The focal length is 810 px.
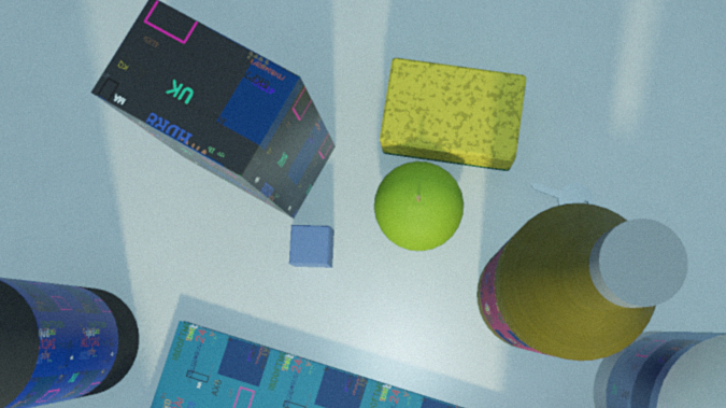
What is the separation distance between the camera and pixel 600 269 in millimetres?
270

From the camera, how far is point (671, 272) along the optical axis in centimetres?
26.8

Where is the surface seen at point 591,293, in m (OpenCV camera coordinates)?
(0.086, 0.034, 0.301)

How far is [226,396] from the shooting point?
0.56 meters

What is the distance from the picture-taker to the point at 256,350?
0.56 metres

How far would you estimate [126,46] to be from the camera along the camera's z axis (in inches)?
17.16

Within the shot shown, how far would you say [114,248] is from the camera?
59.4cm

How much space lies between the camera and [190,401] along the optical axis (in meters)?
0.56

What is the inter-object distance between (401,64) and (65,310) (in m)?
0.27

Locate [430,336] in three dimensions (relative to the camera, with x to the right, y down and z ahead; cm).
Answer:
(4.8, 9.3, 56.7)

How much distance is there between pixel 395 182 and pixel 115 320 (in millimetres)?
208

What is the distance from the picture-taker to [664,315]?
55.7 cm
